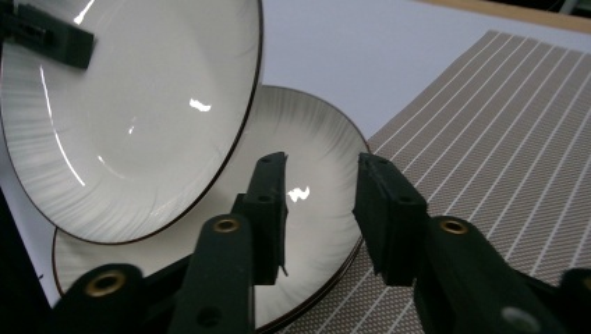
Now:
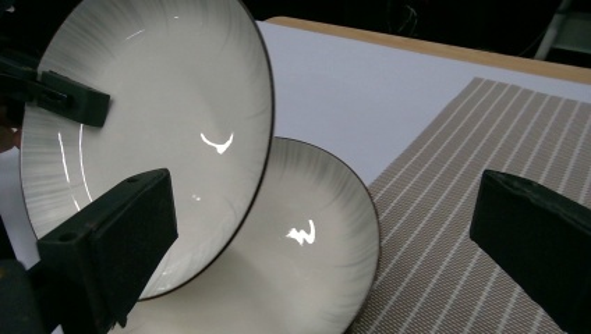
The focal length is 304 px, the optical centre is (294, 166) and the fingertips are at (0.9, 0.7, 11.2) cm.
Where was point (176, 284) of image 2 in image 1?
[160, 226]
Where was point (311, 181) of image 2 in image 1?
[307, 132]
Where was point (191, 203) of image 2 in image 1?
[178, 150]
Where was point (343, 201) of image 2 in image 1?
[339, 152]
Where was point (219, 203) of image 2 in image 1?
[206, 148]
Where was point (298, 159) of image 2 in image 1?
[295, 109]
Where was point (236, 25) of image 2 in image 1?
out of view
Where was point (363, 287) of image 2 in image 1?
[352, 237]
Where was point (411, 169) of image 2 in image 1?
[414, 124]
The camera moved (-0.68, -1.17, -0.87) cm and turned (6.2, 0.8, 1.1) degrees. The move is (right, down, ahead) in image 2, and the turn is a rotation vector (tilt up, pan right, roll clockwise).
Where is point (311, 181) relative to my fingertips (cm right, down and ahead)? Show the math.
Same point in image 1: (307, 132)
Lens distortion: small
With the camera's turn undone = (307, 132) rotated by (-6.2, -0.8, -1.1) degrees = (302, 165)
Disparity in y = 165 − 181 = -16 px
Pixels from centre = 165 − 166 = -1 px
Depth = (focal length × move down − pixels from centre × move ahead) ÷ disparity = (304 × (-1.17) − (-1) × (-0.87)) ÷ (-16) = (-355.68 − 0.87) ÷ (-16) = -356.55 ÷ (-16) = 22.3 cm
Right of the camera = (x − centre x) × depth ÷ focal length = (311 − 294) × 22.3 ÷ 304 = 1.2 cm
Down from the camera = (y − centre y) × depth ÷ focal length = (181 − 166) × 22.3 ÷ 304 = 1.1 cm
From the fingertips = (right, down, depth) − fingertips = (1.2, 1.1, 22.3) − (0.9, 0.7, 11.2) = (0.3, 0.4, 11.1) cm
Between the fingers? no
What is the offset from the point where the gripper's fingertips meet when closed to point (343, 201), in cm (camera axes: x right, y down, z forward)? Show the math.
Same point in image 1: (339, 152)
Lens distortion: small
With the camera's turn undone = (339, 152) rotated by (-6.2, -0.8, -1.1) degrees = (335, 184)
Disparity in y = 184 − 201 = -17 px
Pixels from centre = 184 − 166 = 18 px
Depth = (focal length × move down − pixels from centre × move ahead) ÷ disparity = (304 × (-1.17) − 18 × (-0.87)) ÷ (-17) = (-355.68 − (-15.66)) ÷ (-17) = -340.02 ÷ (-17) = 20.0 cm
Right of the camera = (x − centre x) × depth ÷ focal length = (343 − 294) × 20.0 ÷ 304 = 3.2 cm
Down from the camera = (y − centre y) × depth ÷ focal length = (201 − 166) × 20.0 ÷ 304 = 2.3 cm
From the fingertips = (right, down, depth) − fingertips = (3.2, 2.3, 20.0) − (0.9, 0.7, 11.2) = (2.3, 1.6, 8.8) cm
Between the fingers? no
